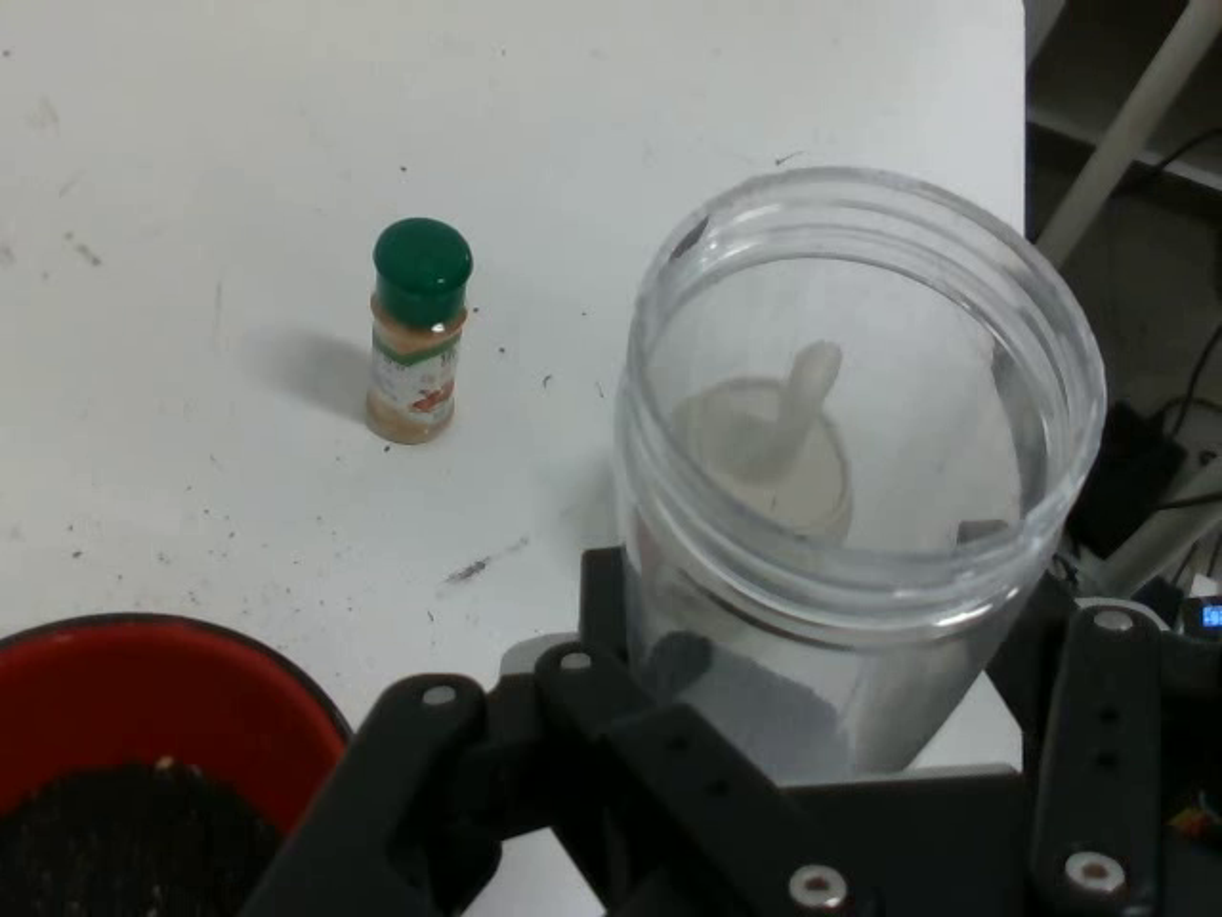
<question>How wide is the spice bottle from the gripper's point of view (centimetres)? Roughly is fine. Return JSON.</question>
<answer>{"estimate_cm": 3}</answer>
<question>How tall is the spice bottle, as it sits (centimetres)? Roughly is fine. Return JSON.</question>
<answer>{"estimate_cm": 10}</answer>
